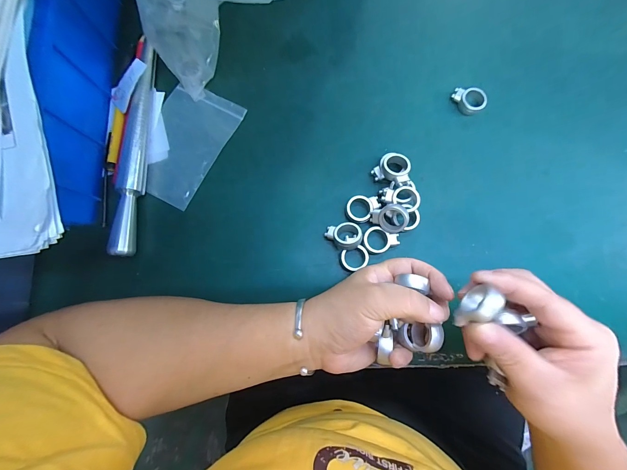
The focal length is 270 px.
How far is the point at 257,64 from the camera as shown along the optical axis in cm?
29.2

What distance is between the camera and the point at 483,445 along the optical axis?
330mm

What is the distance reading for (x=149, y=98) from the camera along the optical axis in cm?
27.4

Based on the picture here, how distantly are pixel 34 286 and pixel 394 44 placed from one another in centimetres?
44.1

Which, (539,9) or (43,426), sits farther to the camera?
(539,9)

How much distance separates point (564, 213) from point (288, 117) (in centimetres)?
30.0

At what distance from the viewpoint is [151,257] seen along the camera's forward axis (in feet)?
0.877

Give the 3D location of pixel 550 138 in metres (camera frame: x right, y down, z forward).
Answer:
(0.248, -0.102, 0.290)

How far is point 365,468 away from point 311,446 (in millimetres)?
40

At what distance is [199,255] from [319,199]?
5.13 inches

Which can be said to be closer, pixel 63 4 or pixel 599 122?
pixel 63 4

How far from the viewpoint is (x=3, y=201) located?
0.553 ft

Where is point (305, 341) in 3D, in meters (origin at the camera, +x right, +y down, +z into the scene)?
(-0.006, 0.077, 0.198)

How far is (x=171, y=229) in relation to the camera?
0.269m

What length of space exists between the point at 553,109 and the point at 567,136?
3.4cm

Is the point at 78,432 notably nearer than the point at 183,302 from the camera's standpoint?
Yes

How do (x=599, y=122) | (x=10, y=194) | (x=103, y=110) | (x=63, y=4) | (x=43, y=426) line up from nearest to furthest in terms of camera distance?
(x=43, y=426), (x=10, y=194), (x=63, y=4), (x=103, y=110), (x=599, y=122)

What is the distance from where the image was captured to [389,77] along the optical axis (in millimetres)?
298

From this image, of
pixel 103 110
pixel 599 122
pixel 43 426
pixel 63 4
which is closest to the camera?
pixel 43 426

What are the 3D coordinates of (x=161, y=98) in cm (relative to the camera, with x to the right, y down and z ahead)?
(-16.0, -14.4, 28.4)

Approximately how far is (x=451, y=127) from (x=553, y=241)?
15.3cm

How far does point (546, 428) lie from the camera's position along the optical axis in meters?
0.177

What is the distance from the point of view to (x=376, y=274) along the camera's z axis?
22.5cm
